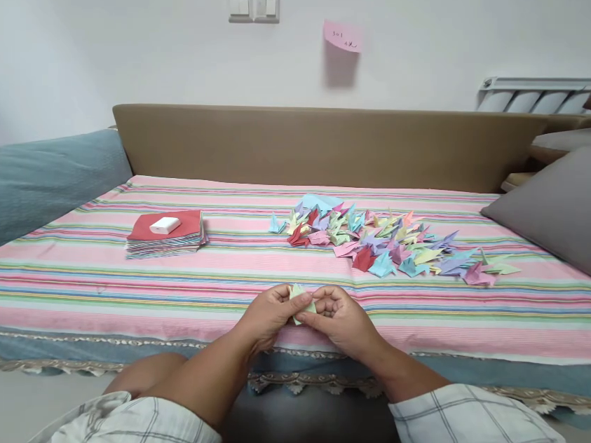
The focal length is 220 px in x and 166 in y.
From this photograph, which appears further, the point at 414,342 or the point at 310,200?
the point at 310,200

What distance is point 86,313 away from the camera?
36.4cm

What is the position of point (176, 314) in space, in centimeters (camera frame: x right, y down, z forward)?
(-19.3, 19.9, 36.2)

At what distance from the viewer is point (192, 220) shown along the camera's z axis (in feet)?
1.70

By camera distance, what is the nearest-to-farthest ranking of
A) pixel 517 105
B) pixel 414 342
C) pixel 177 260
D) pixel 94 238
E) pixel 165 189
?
1. pixel 414 342
2. pixel 177 260
3. pixel 94 238
4. pixel 165 189
5. pixel 517 105

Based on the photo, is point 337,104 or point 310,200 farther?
point 337,104

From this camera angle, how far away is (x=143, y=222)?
1.623 ft

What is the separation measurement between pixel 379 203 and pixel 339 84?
2.018 feet

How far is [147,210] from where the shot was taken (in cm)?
64.6

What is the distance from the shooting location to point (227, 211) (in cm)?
69.2

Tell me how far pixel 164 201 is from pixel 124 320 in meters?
0.47

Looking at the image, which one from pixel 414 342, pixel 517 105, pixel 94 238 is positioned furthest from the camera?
pixel 517 105

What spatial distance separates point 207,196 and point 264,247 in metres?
0.34

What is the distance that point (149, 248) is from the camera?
0.44 m

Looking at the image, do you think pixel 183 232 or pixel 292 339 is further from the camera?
pixel 183 232

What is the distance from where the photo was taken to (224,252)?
49.5 centimetres

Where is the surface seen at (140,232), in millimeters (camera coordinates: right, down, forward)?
(-332, 32, 466)

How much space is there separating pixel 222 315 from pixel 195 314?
0.04 meters

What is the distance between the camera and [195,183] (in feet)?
2.60

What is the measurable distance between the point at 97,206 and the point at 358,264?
0.80 m

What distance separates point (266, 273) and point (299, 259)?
0.09m

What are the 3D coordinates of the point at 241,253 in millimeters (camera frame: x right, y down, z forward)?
(-121, 92, 494)

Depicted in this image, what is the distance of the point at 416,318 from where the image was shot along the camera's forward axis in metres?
0.37
